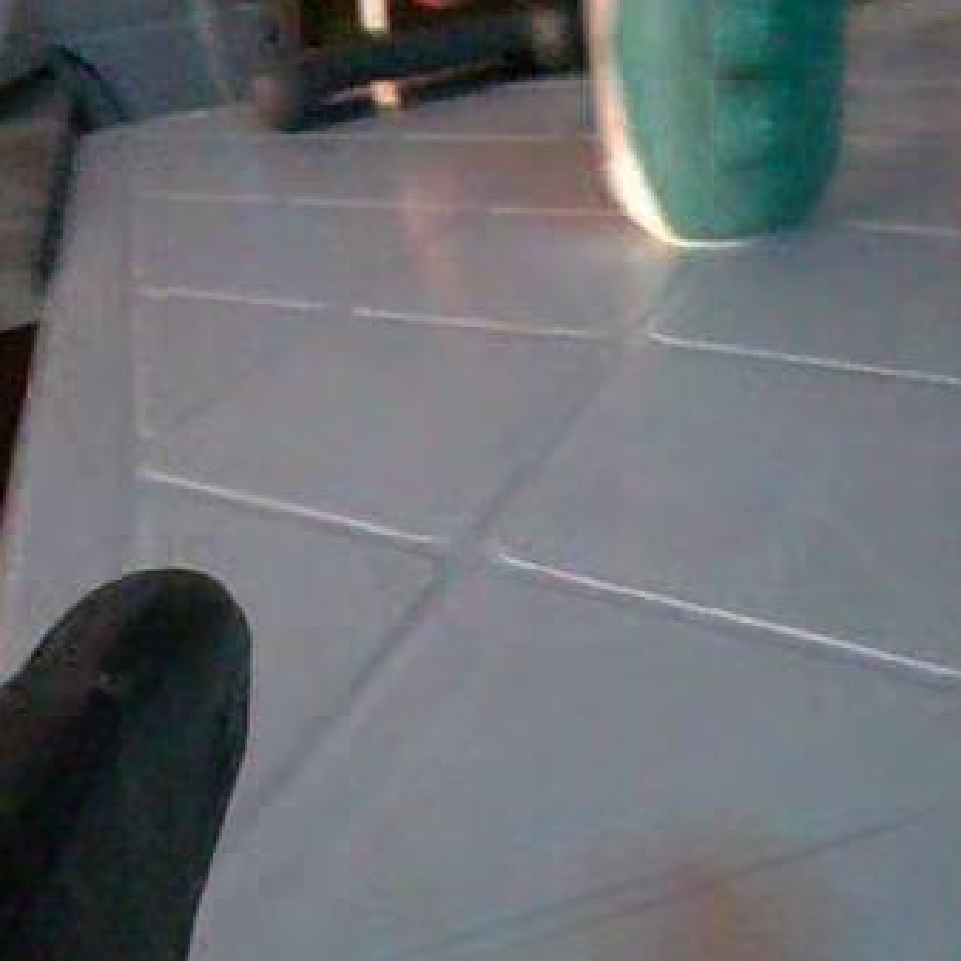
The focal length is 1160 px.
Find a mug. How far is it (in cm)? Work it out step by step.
Pixel: (720, 72)
Endpoints: (589, 72), (843, 72)
Span in pixels = 843 - 589 = 254 px
Physical span ~ 7.9 cm
Distance from the camera = focal length * physical span / span in pixels = 1160 * 7.9 / 254 = 36.1 cm
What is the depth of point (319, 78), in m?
0.630
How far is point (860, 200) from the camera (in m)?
0.399
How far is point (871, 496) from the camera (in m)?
0.239
